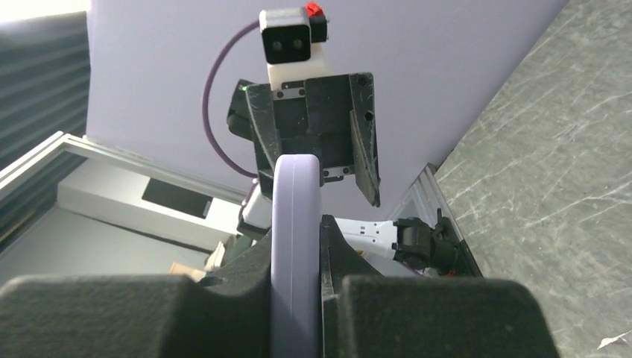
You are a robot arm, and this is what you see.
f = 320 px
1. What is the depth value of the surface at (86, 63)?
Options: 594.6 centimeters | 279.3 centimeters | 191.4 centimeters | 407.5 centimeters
279.3 centimeters
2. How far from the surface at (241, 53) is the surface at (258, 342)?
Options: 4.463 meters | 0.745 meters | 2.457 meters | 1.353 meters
0.745 meters
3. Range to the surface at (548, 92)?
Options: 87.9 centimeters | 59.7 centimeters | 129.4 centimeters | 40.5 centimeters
59.7 centimeters
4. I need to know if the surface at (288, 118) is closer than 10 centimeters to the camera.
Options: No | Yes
No
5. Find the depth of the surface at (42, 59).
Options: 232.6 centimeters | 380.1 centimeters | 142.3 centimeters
232.6 centimeters
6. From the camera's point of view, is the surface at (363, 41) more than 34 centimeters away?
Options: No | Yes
Yes
